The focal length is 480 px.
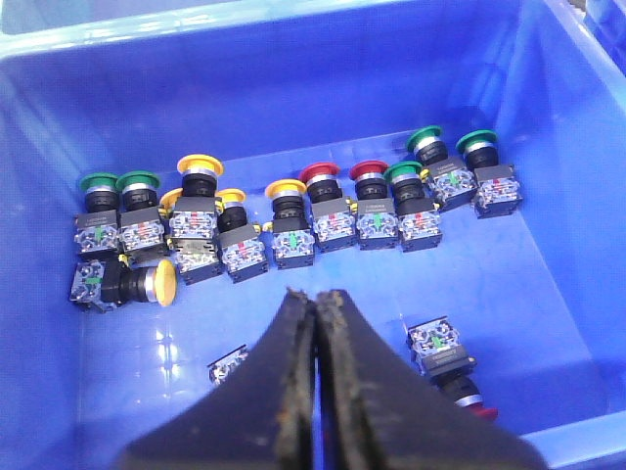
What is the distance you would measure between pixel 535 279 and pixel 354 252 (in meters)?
0.155

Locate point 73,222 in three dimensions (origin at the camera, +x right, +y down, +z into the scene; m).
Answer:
(-0.207, 0.008, 0.417)

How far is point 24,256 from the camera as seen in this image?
1.089 feet

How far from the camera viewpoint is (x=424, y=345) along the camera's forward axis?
361mm

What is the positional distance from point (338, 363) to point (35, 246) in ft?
1.112

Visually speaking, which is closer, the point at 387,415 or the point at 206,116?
the point at 387,415

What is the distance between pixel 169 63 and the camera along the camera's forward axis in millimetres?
364

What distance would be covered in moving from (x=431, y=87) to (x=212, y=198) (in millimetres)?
226

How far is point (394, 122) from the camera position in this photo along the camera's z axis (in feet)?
1.577

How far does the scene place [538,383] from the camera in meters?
0.370

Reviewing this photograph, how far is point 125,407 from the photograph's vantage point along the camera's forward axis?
36.7cm

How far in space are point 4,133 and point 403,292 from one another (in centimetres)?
32.5

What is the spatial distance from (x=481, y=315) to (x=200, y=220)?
24.3cm

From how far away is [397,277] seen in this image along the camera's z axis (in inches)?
16.52

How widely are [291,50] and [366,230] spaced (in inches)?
6.31

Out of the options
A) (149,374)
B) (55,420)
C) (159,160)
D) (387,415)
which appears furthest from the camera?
(159,160)

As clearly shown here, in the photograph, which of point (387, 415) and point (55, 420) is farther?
point (55, 420)

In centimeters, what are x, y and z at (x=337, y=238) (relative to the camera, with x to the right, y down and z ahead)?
(2.1, 2.2, 41.3)

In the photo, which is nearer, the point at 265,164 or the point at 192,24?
the point at 192,24

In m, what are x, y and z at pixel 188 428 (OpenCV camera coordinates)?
(-0.015, 0.026, 0.058)

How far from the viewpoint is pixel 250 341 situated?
393mm

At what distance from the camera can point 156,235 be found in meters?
0.408

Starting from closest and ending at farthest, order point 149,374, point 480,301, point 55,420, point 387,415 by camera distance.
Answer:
point 387,415 < point 55,420 < point 149,374 < point 480,301
